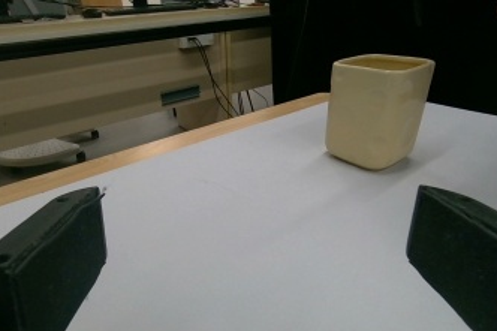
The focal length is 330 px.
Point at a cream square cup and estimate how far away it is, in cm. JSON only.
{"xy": [379, 83], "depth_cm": 31.2}
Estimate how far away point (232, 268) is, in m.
0.246
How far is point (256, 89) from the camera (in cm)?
193.1
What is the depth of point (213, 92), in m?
1.638
